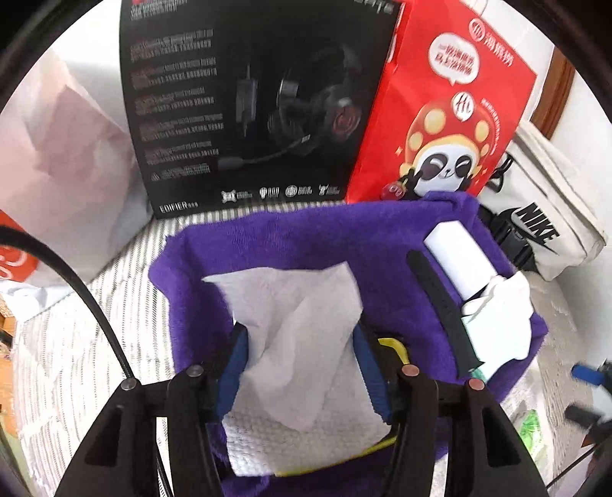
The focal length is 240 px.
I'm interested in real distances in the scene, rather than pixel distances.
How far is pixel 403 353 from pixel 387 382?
0.071m

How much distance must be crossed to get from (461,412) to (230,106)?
0.726 ft

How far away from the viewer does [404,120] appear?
17.6cm

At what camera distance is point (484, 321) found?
0.161m

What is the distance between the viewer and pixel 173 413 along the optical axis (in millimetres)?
53

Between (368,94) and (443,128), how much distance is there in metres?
0.094

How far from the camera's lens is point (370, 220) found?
21.0 cm

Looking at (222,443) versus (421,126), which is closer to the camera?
(222,443)

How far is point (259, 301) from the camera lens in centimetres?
12.6

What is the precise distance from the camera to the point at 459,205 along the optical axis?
9.21 inches

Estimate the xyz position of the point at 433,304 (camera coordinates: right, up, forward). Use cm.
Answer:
(11.9, -3.6, 18.9)

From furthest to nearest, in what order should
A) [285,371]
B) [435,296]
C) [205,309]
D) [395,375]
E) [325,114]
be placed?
[435,296]
[325,114]
[205,309]
[285,371]
[395,375]

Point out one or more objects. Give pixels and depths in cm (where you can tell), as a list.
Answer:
- red panda bag (451,111): 16.6 cm
- purple towel (298,248): 19.0 cm
- black headset box (248,103): 14.5 cm
- white paper tissue (294,343): 11.5 cm
- plastic bag (61,164)
- white block (458,256): 19.5 cm

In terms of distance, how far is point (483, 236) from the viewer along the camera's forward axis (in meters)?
0.228

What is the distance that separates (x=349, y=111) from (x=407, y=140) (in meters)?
0.069

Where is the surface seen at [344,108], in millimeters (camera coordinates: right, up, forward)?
(36, 134, 167)

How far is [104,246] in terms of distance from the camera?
157 mm

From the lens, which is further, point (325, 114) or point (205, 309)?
point (325, 114)
